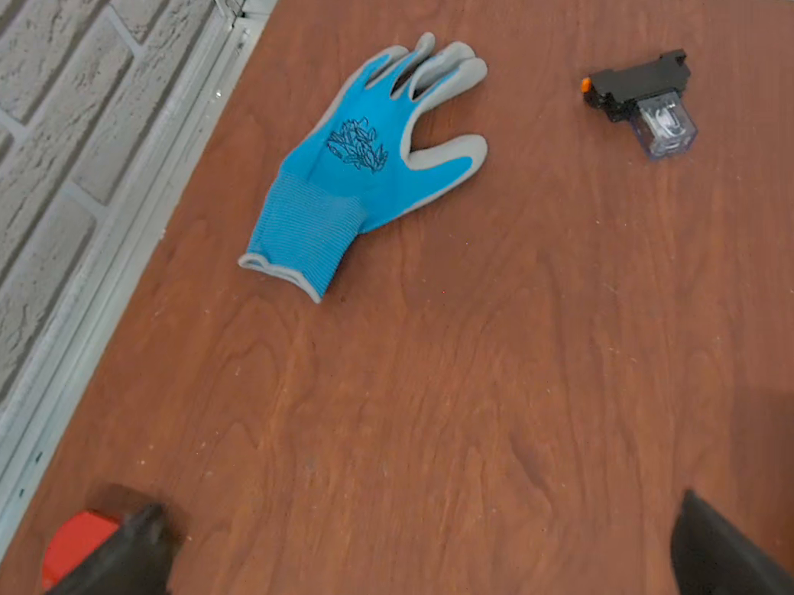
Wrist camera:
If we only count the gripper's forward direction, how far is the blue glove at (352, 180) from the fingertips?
27.3 centimetres
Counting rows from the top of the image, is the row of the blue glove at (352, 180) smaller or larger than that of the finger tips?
smaller
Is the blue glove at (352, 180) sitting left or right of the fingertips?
left
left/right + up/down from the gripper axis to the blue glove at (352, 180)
left: 5.2 centimetres and down: 4.9 centimetres
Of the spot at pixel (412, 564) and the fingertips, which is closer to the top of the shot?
the fingertips
